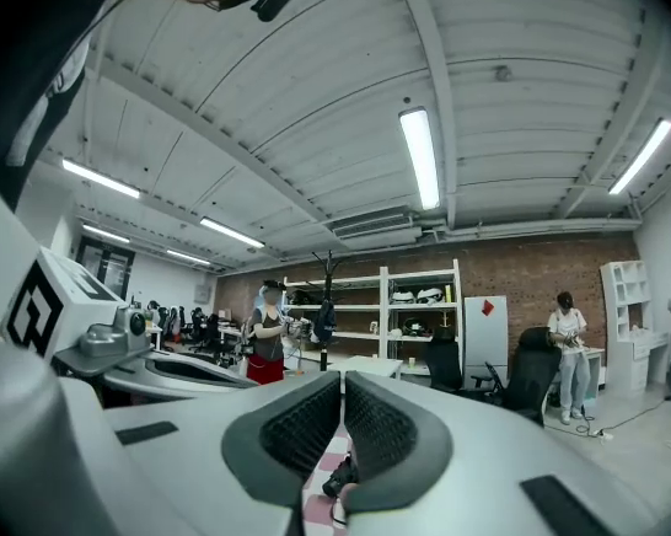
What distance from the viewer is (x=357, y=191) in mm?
2473

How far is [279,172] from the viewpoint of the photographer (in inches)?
86.94

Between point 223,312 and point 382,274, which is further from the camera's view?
point 223,312

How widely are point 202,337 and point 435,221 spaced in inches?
243.52

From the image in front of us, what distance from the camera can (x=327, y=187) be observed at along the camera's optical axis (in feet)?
8.030

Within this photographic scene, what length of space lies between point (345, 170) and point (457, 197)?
5.257 feet

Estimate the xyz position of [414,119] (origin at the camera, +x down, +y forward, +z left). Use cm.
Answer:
(-105.9, 106.3, -54.2)

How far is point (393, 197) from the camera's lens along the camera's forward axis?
8.192 ft

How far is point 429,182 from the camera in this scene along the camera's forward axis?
162.1cm

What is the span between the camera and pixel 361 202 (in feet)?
8.847

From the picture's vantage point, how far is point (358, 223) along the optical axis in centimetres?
290.7

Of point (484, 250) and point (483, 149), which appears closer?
point (483, 149)

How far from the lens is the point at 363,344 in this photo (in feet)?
10.088

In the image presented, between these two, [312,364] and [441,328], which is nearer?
[441,328]

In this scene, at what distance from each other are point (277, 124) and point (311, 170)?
0.699 metres

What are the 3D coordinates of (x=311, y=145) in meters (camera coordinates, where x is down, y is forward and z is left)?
(-1.309, 1.803, 0.264)

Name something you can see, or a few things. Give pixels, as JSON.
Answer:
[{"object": "umbrella", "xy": [341, 476]}]

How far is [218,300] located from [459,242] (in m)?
7.318
